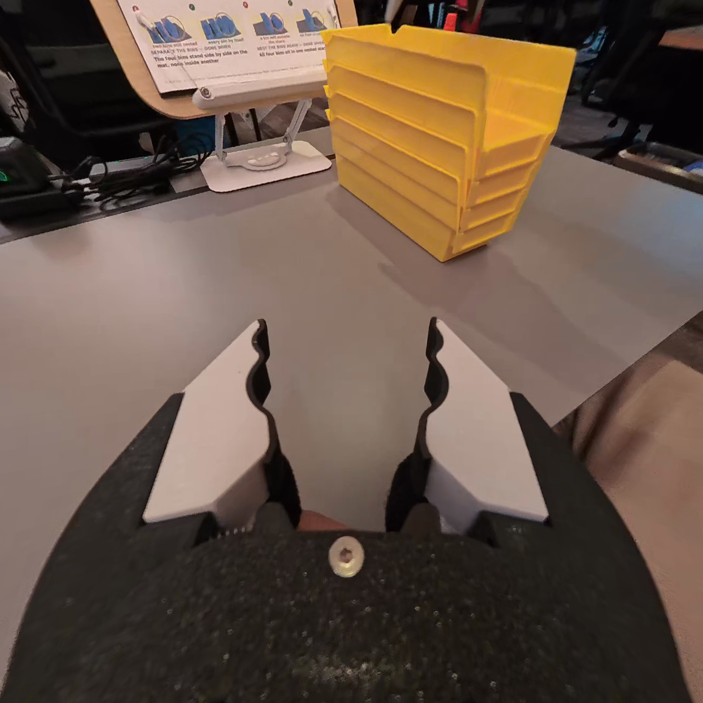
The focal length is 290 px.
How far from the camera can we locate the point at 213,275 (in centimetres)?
36.2

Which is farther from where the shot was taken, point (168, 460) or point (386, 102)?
point (386, 102)

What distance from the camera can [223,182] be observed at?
513 millimetres

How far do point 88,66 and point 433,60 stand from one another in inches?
67.41

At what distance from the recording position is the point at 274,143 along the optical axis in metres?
0.64

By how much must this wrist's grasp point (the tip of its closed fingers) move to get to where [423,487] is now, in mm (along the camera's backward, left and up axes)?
(75, -19, -50)

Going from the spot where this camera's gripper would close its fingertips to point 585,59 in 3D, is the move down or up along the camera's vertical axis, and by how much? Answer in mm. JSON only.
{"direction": "up", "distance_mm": 3600}

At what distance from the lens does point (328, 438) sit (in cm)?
23.4

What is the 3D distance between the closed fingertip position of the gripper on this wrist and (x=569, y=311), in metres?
0.28

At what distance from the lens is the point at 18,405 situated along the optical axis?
0.26 metres

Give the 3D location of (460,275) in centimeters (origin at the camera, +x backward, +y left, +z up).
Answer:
(-35.3, -13.1, 9.1)

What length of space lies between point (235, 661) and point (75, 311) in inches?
16.51

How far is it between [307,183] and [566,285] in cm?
42.6

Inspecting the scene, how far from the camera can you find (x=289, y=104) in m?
3.02

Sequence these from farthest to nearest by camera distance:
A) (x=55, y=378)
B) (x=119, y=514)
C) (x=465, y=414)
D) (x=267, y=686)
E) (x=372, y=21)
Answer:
(x=372, y=21)
(x=55, y=378)
(x=465, y=414)
(x=119, y=514)
(x=267, y=686)

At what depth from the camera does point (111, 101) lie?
4.169 ft

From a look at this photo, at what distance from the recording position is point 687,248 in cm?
37.5

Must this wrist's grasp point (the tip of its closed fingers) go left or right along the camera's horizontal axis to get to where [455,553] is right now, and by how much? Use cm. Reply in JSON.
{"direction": "right", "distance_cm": 1.8}

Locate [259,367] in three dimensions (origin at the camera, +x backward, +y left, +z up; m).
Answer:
(-0.102, 0.032, -0.005)

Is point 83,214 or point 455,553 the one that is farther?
point 83,214

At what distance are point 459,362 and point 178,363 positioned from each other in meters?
0.27

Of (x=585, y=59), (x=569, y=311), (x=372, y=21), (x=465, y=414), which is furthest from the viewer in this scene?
(x=585, y=59)

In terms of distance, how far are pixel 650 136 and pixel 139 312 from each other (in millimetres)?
2457

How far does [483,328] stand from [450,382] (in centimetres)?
23.3

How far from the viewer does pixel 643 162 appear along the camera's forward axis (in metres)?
1.11

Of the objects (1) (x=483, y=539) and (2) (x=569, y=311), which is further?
(2) (x=569, y=311)

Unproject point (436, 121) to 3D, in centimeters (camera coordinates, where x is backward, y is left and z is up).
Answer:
(-27.7, -8.0, 21.6)
